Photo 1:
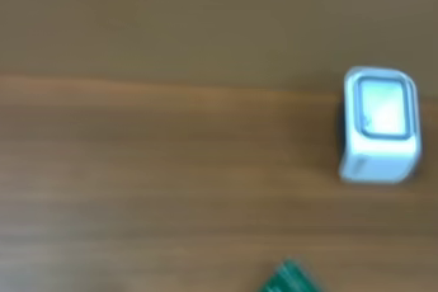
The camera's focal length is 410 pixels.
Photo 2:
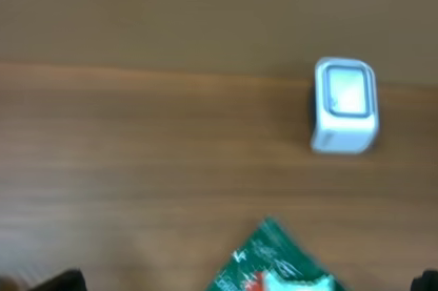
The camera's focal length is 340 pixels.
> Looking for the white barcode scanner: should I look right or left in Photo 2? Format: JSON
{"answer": "right"}
